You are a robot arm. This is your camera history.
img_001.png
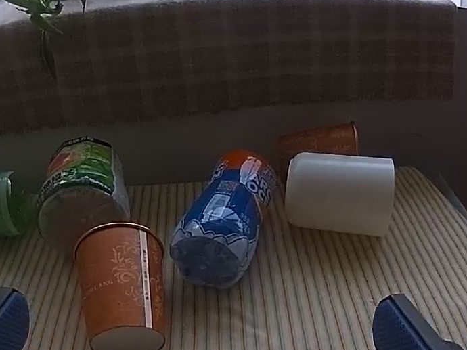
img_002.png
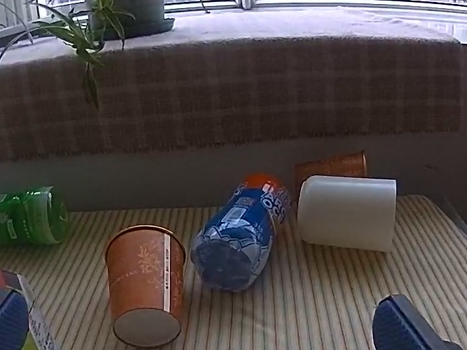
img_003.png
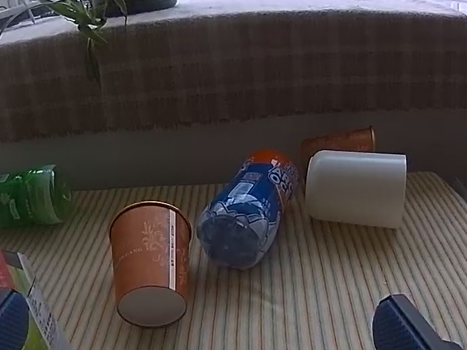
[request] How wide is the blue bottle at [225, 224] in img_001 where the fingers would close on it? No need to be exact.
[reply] roughly 0.06 m
